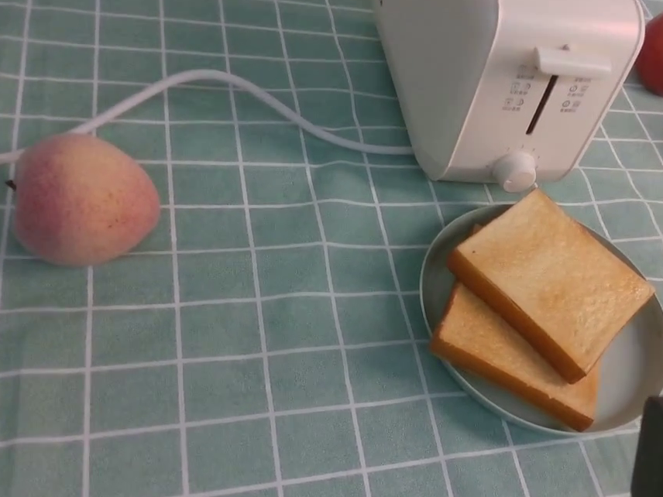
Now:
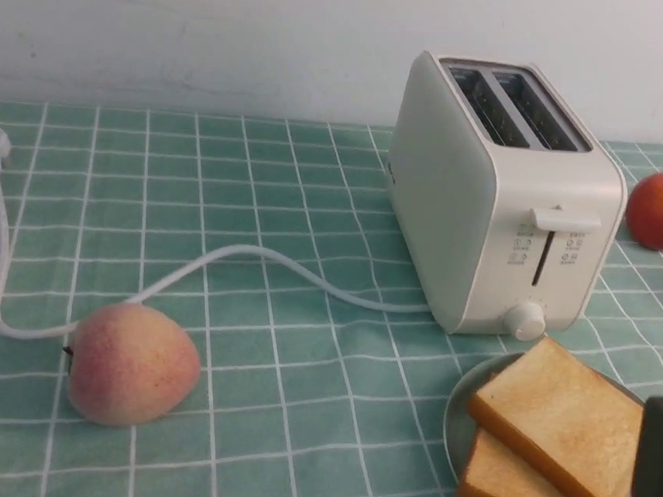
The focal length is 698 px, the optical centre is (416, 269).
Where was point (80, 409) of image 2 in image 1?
[28, 248]
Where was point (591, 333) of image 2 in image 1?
[583, 184]
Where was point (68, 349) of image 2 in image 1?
[11, 183]
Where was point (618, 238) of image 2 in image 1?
[625, 83]
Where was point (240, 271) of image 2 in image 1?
[206, 98]
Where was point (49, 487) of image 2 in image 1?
[0, 327]
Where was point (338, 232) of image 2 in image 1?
[315, 59]
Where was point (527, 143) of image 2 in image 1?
out of view
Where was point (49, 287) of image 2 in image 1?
out of view
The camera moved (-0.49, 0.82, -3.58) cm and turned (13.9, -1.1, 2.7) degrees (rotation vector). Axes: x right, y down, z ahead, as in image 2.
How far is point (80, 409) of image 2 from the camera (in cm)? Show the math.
Match in image 1: (28, 248)
Lens distortion: small
With the camera's turn undone = (28, 248) rotated by (-13.9, 1.1, -2.7) degrees = (39, 437)
Shift in x = 39 - 80 = -41 px
Pixels from centre = 39 - 416 = -377 px
Depth = (focal length * move right - pixels from centre * move ahead) / shift = (698 * (-0.49) - (-377) * (-3.58)) / (-41) = (-342.02 - 1349.66) / (-41) = -1691.68 / (-41) = 41.3 cm
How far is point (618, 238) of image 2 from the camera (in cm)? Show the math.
Match in image 1: (625, 83)
Lens distortion: small
With the camera's turn undone = (625, 83) rotated by (-13.9, 1.1, -2.7) degrees = (627, 246)
Shift in x = 627 - 618 = 9 px, too small to triangulate
Estimated depth: about 74.8 cm
